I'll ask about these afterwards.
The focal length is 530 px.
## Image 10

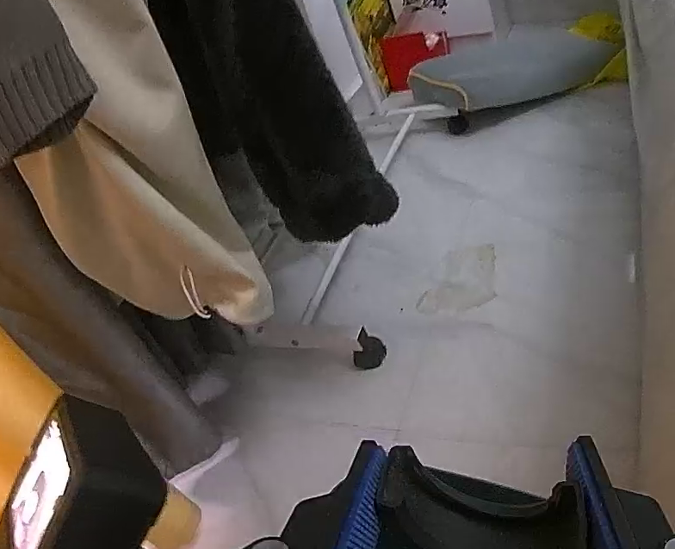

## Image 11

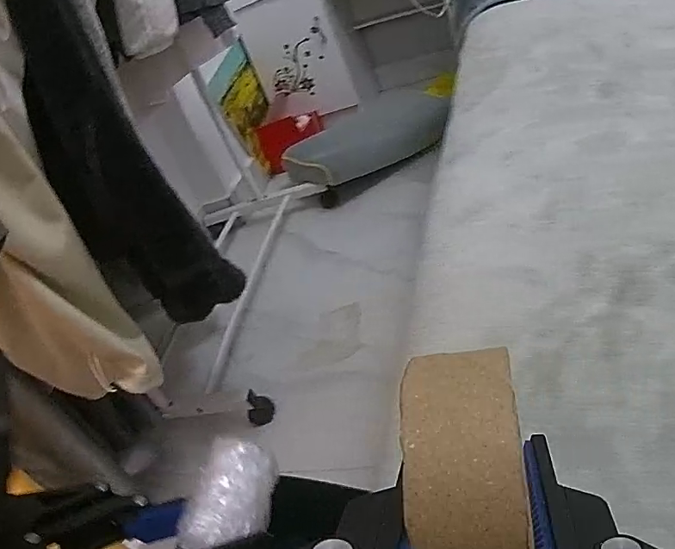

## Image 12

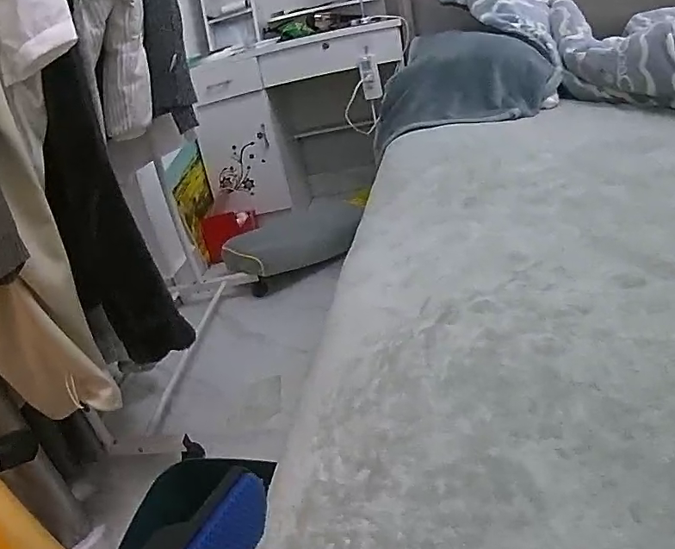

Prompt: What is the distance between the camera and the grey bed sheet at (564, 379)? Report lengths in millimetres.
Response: about 323mm

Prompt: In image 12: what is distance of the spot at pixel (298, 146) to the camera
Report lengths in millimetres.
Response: about 2064mm

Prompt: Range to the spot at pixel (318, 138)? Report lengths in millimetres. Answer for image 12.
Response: about 2068mm

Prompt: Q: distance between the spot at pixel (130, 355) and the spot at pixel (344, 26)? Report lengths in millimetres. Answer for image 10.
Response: about 841mm

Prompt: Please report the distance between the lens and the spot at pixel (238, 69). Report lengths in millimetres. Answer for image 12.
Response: about 1704mm

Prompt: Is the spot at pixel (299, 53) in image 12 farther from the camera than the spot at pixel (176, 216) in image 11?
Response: yes

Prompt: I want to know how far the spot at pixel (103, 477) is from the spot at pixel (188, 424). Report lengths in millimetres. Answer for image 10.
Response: about 622mm

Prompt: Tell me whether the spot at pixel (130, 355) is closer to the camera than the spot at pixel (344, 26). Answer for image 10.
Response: yes

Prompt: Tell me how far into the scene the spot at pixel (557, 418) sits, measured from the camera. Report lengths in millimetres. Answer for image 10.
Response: about 593mm

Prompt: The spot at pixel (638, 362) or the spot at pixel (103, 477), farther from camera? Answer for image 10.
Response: the spot at pixel (638, 362)

